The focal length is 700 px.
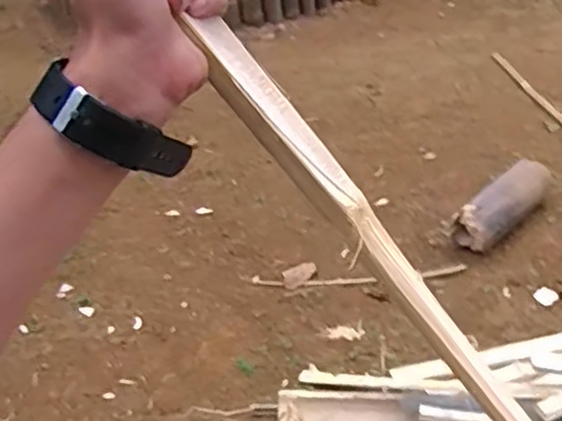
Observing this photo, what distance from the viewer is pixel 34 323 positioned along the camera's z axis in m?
1.383

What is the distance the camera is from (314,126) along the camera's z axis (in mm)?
2171

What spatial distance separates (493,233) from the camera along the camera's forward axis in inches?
59.88

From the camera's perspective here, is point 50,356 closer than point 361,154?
Yes

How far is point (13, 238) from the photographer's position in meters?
0.345

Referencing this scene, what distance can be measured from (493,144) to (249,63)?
1710 mm

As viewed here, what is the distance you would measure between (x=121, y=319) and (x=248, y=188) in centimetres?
60.0

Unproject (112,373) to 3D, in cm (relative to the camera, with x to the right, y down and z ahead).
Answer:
(-30.8, 29.9, 127.6)

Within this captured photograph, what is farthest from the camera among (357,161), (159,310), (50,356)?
(357,161)

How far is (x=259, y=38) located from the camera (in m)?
2.884

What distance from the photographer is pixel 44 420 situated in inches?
46.48

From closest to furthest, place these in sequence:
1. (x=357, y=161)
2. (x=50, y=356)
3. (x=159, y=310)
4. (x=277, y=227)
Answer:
(x=50, y=356), (x=159, y=310), (x=277, y=227), (x=357, y=161)

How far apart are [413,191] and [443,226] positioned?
0.212 metres

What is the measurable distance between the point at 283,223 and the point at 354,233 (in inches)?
51.42

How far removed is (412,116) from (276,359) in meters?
1.174

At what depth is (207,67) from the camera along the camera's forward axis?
1.184 ft

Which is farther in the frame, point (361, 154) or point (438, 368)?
point (361, 154)

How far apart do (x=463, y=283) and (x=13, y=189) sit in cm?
124.9

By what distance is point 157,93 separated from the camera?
34.1 cm

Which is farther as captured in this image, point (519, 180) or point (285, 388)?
point (519, 180)

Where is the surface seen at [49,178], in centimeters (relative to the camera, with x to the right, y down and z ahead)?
(-11.3, -1.6, 34.3)

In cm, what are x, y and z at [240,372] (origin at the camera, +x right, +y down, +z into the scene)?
(-7.3, 29.3, 125.7)

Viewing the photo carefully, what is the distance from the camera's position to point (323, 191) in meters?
0.425
